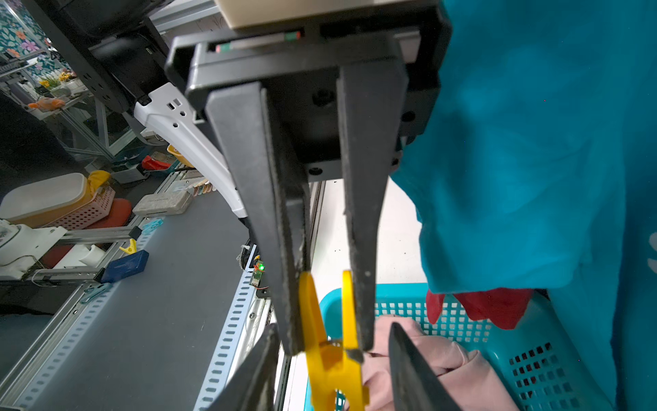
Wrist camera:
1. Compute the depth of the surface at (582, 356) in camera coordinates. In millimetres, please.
200 millimetres
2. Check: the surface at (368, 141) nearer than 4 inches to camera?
yes
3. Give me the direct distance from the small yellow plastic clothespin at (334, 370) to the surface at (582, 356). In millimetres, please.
261 millimetres
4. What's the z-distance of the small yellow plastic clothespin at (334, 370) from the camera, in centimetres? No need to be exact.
7 centimetres
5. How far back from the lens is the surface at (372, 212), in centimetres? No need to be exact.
7 centimetres
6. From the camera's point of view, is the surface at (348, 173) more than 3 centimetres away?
yes
